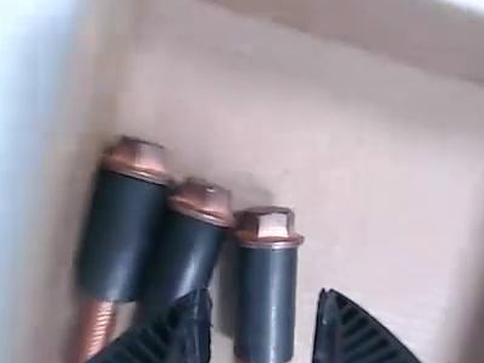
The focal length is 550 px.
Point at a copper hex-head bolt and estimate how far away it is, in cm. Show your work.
Location: (266, 235)
Opposite edges: (235, 330), (293, 330)
Size in the image = 293 - 235 = 58 px
True size ≈ 1.7 cm
Depth = focal length × true size / size in the image = 550 × 1.7 / 58 = 16.1 cm
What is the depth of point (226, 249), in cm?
17.5
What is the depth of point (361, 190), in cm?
17.8
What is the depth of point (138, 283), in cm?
15.6
